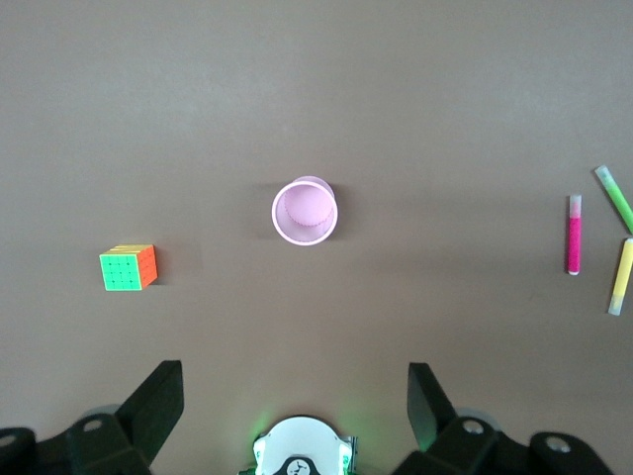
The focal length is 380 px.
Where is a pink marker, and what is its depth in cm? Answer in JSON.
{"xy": [575, 200], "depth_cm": 60.3}
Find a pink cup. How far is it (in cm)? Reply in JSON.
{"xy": [304, 207], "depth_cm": 61.2}
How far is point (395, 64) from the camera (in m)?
0.567
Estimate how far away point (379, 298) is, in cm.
66.1
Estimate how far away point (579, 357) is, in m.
0.672
